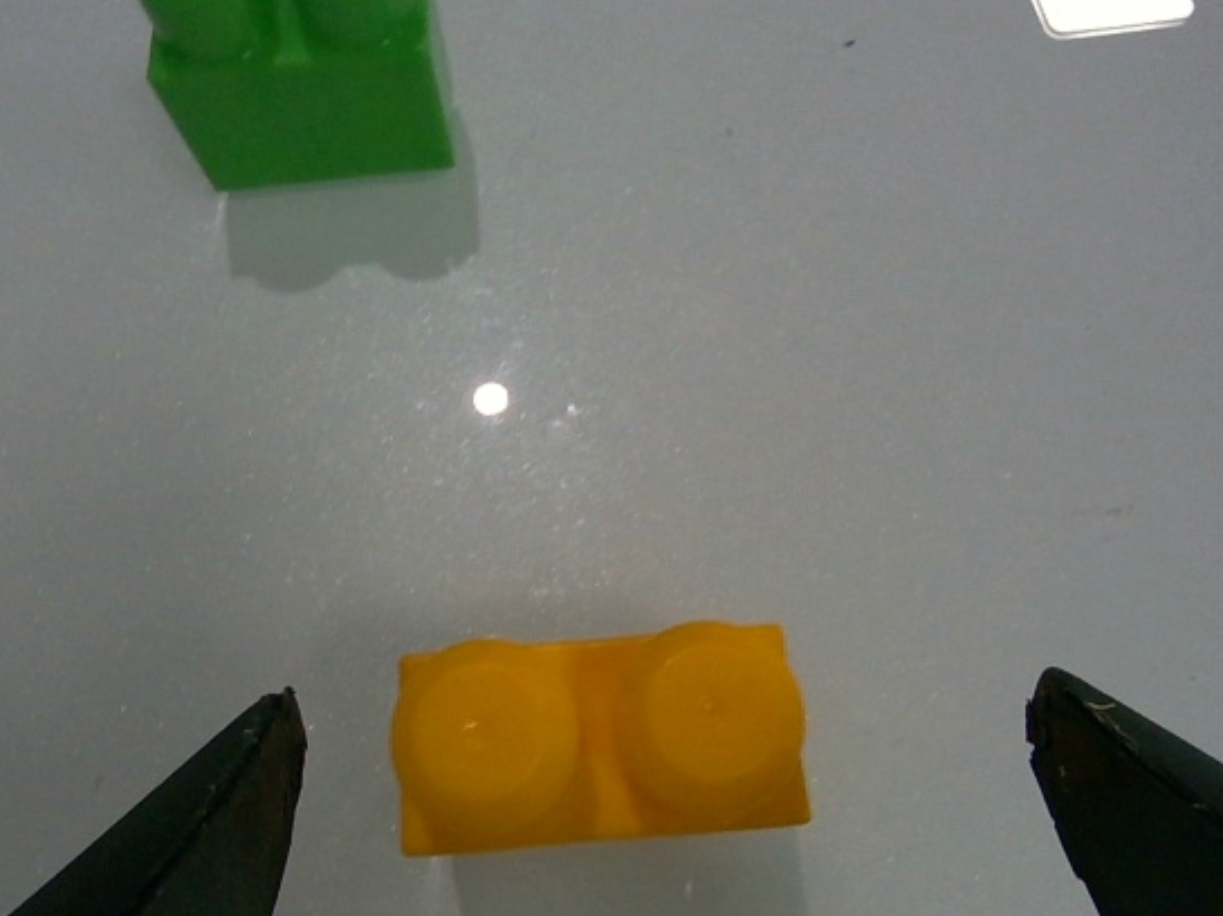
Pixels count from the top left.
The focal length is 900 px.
Q: Verify: width of the yellow block near 604,739 > 0.046 metres?
A: No
Q: Give me a length estimate for the yellow block near 604,739. Reply in plain English.
A: Probably 0.060 metres.
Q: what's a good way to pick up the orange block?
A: grip it firmly by its two short ends and lift it straight up.
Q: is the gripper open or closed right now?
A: it's open, with a wide gap between the two dark fingers.
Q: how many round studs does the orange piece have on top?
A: it has two round studs.
